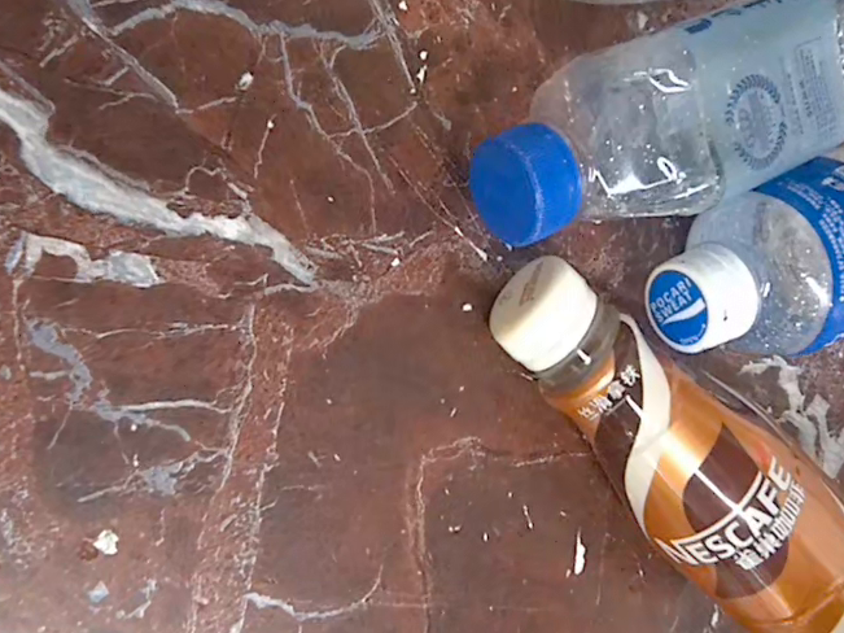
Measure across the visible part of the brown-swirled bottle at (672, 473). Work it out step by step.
True size ~ 4.9 cm
Edge pixels: (632, 516), (739, 402)
Apparent size = sqrt((739 - 632)**2 + (516 - 402)**2) = 156 px
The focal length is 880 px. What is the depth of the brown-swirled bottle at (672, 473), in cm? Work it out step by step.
Distance = focal length * true size / apparent size = 880 * 4.9 / 156 = 27.6 cm
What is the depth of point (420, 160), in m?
0.276
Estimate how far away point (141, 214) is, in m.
0.228
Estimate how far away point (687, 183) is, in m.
0.263
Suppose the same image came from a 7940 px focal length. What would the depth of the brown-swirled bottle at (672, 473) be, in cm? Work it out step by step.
Distance = focal length * true size / apparent size = 7940 * 4.9 / 156 = 249.4 cm
